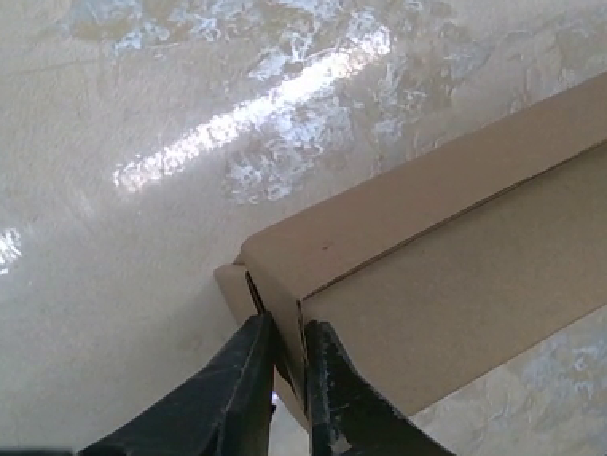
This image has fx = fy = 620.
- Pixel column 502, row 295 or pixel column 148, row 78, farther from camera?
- pixel column 148, row 78
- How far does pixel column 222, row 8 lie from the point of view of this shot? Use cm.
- ~24.4 centimeters
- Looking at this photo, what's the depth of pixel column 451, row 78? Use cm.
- ~26.3 centimeters
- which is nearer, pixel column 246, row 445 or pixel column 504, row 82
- pixel column 246, row 445
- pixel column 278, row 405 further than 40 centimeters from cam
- nope
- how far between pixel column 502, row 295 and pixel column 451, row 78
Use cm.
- ~12.3 centimeters
